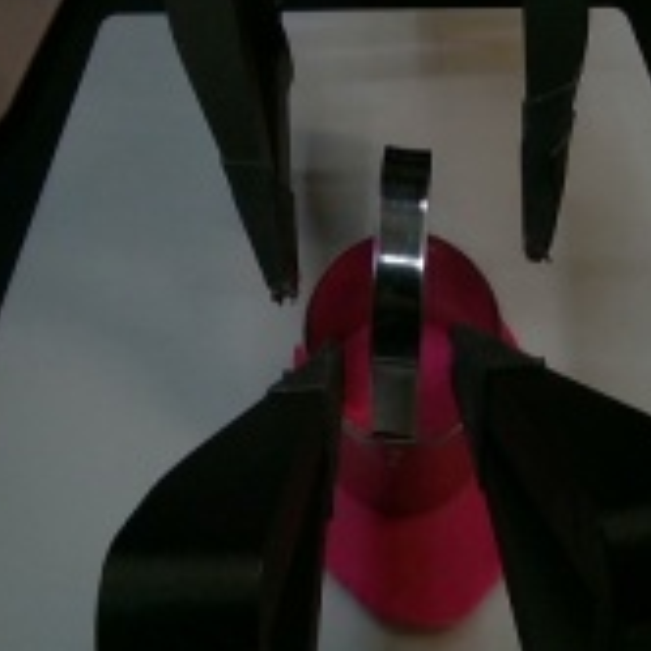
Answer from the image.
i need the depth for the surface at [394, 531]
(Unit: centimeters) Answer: 17.5 centimeters
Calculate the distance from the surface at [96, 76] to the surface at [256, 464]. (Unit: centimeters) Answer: 24.5 centimeters
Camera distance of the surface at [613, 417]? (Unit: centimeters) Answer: 9.1 centimeters
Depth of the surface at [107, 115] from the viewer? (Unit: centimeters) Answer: 27.8 centimeters
